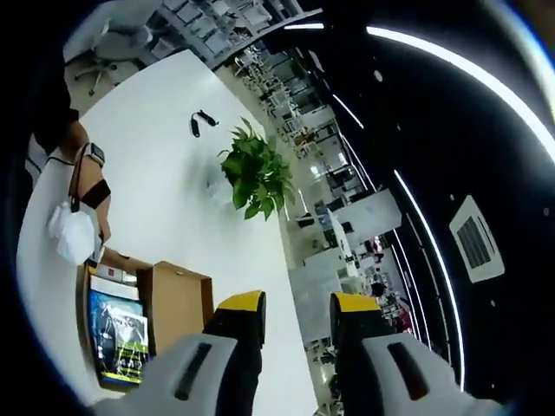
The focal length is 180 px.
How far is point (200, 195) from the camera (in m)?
0.65
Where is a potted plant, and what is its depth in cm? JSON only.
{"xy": [256, 173], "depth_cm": 60.8}
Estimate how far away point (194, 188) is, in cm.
63.0
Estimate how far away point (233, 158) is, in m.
0.57
